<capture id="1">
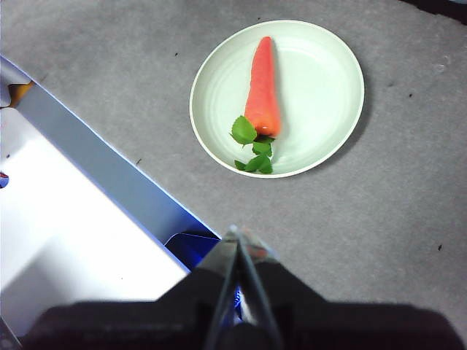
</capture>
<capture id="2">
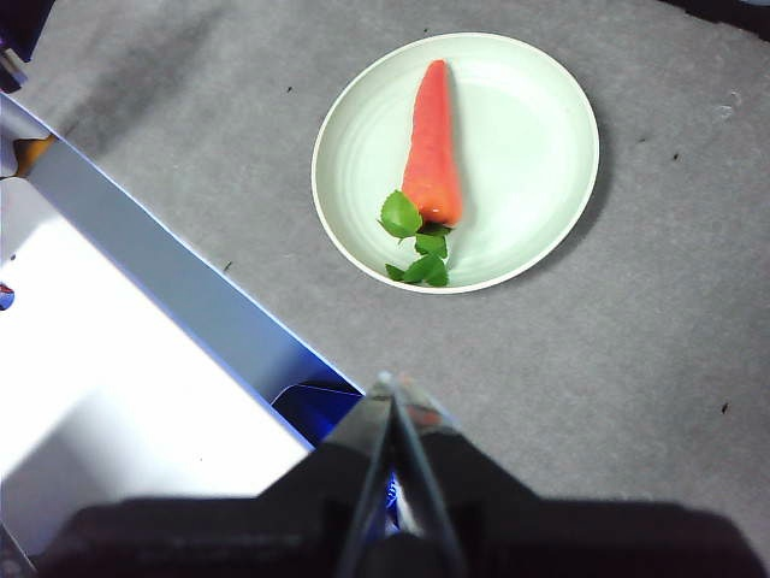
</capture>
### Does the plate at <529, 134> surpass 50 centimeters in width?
No.

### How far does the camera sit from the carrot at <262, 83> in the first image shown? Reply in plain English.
Estimated at 37.3 centimeters.

